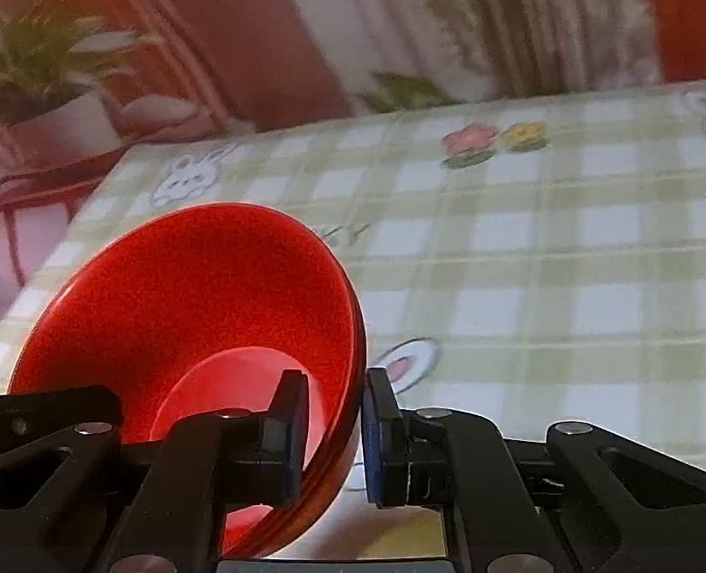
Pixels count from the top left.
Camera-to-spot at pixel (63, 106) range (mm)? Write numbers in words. six hundred fifty millimetres
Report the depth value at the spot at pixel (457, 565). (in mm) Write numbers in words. sixty-two millimetres
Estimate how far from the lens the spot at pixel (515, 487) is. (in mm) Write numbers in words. seventy-five millimetres
